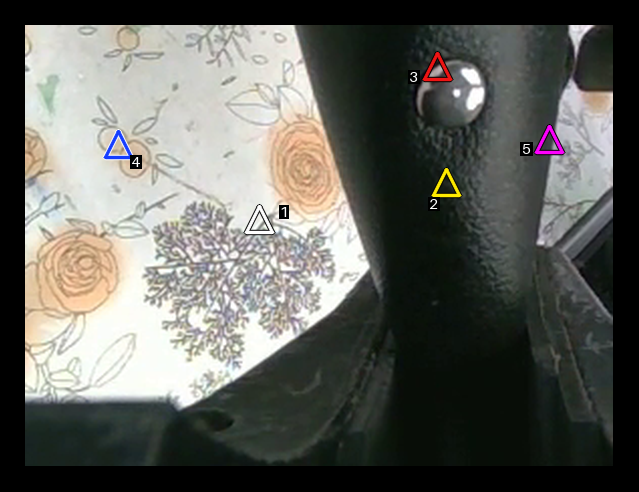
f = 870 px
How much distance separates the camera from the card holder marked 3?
77 mm

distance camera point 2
84 mm

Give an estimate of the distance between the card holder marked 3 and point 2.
13 mm

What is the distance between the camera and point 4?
305 mm

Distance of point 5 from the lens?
90 mm

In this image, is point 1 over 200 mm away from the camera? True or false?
true

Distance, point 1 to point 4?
62 mm

